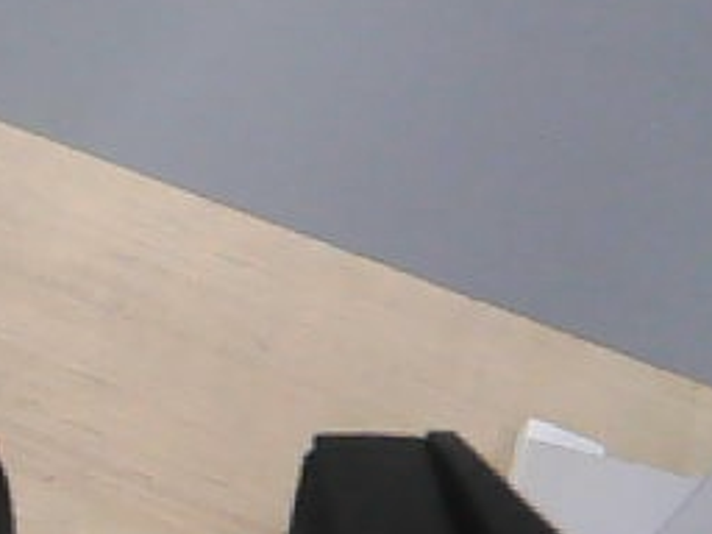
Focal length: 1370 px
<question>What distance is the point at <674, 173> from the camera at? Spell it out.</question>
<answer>five feet</answer>
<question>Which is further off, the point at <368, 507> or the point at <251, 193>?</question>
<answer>the point at <251, 193></answer>
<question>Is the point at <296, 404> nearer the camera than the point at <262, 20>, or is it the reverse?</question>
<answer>the point at <296, 404></answer>
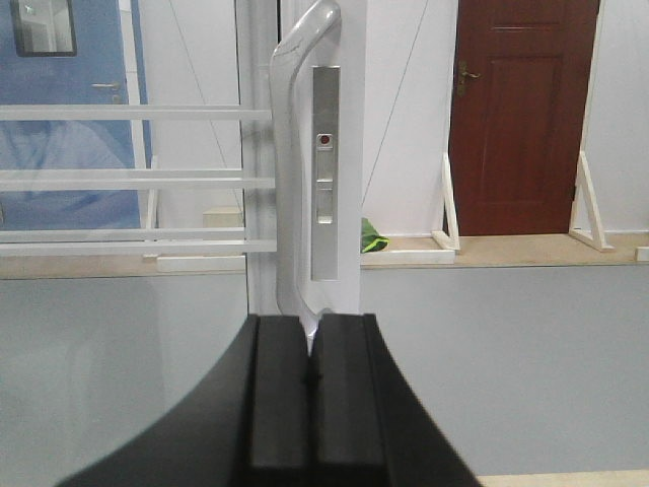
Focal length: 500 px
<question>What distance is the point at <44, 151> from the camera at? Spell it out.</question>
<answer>two feet</answer>
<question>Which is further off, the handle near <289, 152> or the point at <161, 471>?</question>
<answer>the handle near <289, 152></answer>
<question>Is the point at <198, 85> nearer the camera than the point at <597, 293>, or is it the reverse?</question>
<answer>the point at <198, 85></answer>
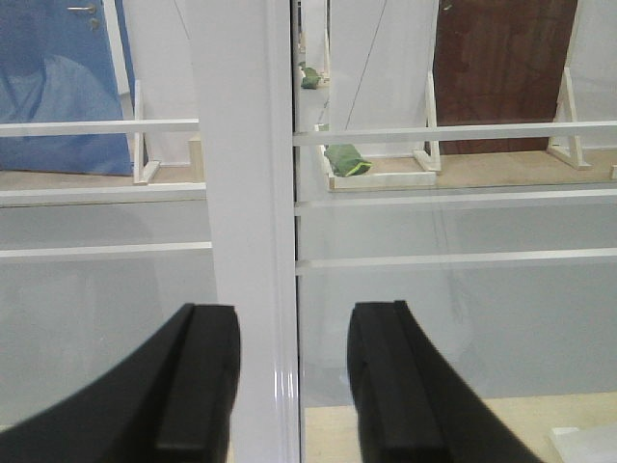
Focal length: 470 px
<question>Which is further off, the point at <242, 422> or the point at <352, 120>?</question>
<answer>the point at <242, 422></answer>
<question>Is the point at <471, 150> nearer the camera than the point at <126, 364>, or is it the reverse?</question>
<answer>the point at <126, 364></answer>
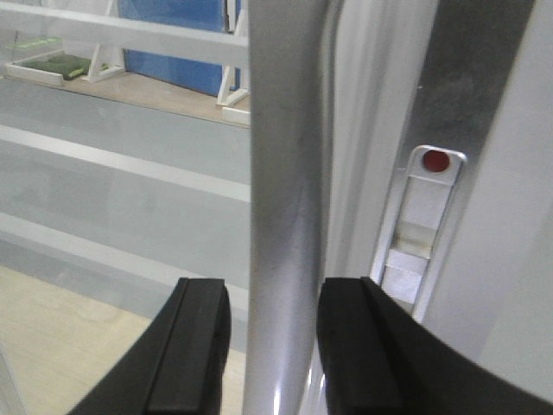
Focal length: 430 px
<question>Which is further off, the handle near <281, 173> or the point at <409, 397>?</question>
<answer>the handle near <281, 173></answer>
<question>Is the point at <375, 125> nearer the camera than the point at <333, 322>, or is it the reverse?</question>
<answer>the point at <333, 322></answer>
